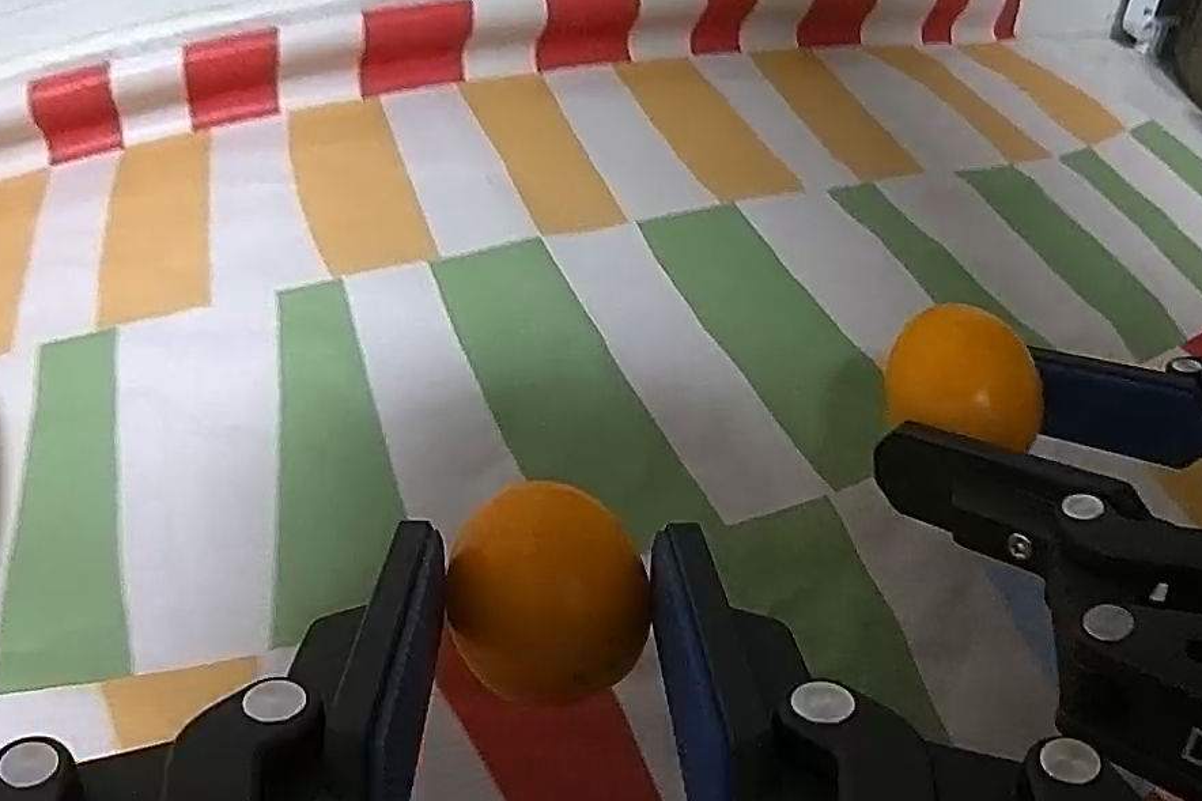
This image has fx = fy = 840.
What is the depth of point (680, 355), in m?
0.233
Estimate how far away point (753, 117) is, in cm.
33.1
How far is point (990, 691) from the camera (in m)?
0.159
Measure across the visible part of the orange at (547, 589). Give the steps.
Real span ≈ 3.5 cm
Endpoints: (547, 480), (547, 705)
Span in the image = 705 − 480 = 225 px
